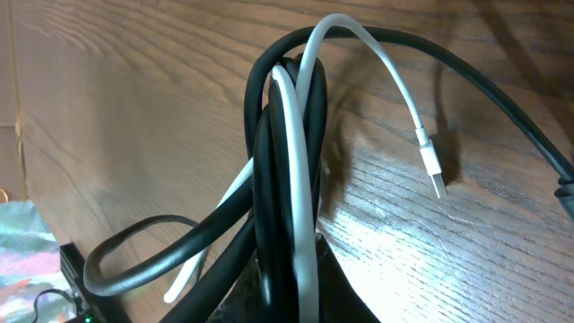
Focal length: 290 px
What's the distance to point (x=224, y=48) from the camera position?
About 229 mm.
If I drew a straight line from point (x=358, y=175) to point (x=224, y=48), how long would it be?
About 145 mm.
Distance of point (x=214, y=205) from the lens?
About 263 mm.
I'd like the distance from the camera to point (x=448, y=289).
About 148 mm.
